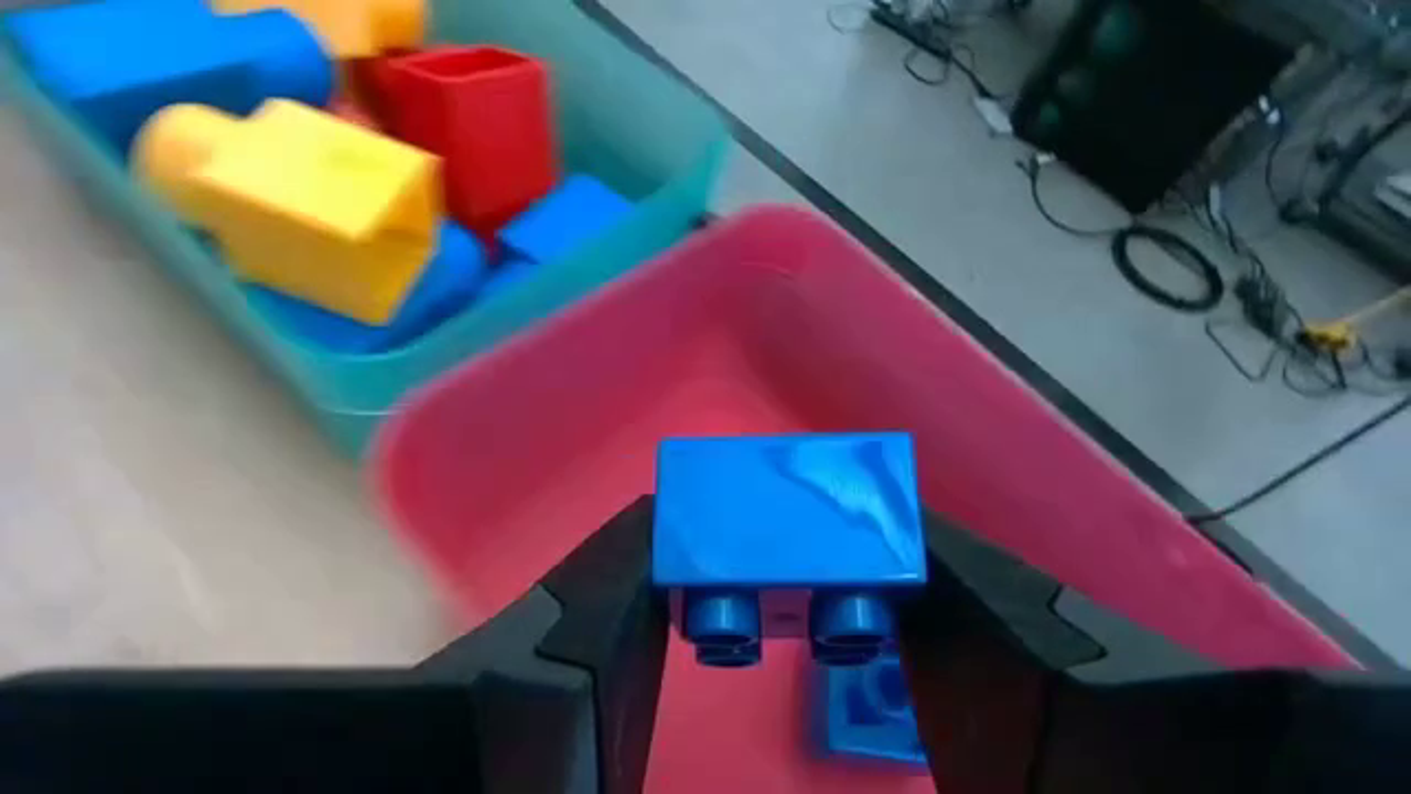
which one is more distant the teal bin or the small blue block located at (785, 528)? The teal bin, I'd say.
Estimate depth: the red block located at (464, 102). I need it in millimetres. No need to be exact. 182mm or so.
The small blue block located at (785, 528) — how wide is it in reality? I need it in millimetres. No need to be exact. roughly 30mm
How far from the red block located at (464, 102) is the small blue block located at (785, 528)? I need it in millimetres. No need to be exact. 155mm or so.
